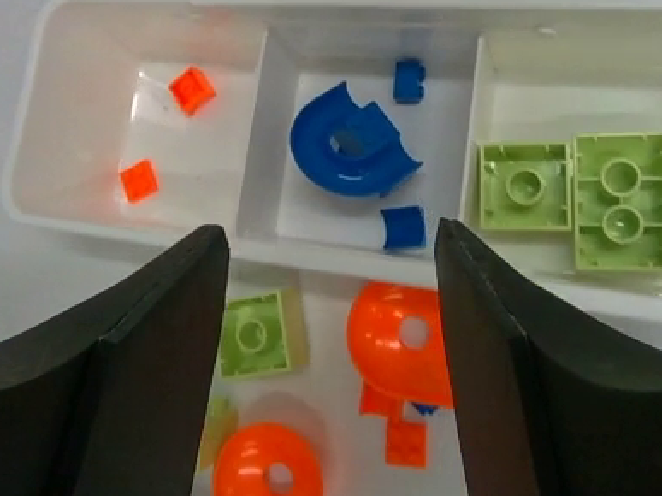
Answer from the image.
[request] For someone facing the lens head-on, which arm, left or right, would have to reach across their body to touch the green brick located at 621,170?
[reply] Right.
[request] Suppose the green brick located at 621,170 were carried across to the other side of the gripper. Would the gripper then be to the right of it, as the camera sees it?
[reply] Yes.
